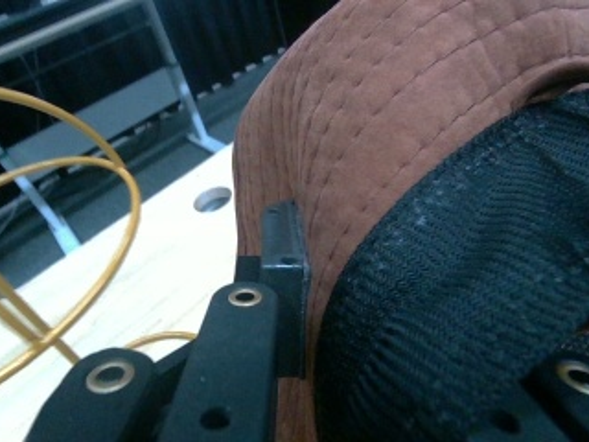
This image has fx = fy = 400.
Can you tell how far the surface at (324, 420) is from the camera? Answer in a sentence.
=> From the viewpoint of this photo, the surface at (324, 420) is 7.3 cm away.
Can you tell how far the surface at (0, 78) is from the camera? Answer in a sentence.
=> From the viewpoint of this photo, the surface at (0, 78) is 145.2 cm away.
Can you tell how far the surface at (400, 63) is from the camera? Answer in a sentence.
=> From the viewpoint of this photo, the surface at (400, 63) is 8.3 cm away.
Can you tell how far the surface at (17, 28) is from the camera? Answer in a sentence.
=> From the viewpoint of this photo, the surface at (17, 28) is 122.5 cm away.
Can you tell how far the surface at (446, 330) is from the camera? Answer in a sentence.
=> From the viewpoint of this photo, the surface at (446, 330) is 5.8 cm away.
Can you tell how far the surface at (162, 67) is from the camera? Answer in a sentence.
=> From the viewpoint of this photo, the surface at (162, 67) is 169.9 cm away.
